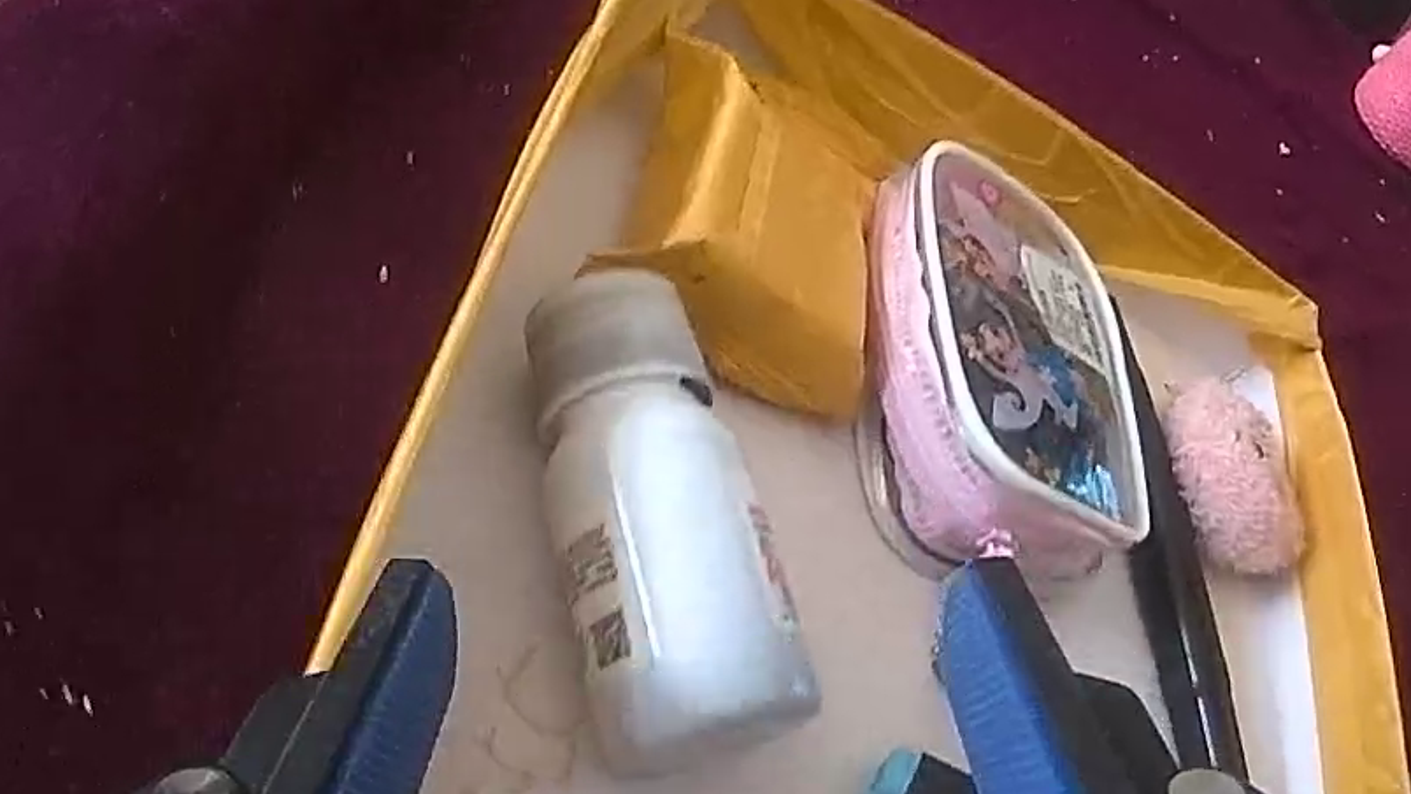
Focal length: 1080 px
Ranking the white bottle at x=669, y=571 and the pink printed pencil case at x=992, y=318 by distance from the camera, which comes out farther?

The pink printed pencil case

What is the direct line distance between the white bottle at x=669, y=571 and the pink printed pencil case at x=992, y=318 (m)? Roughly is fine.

0.10 m

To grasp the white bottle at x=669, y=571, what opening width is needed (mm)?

31 mm

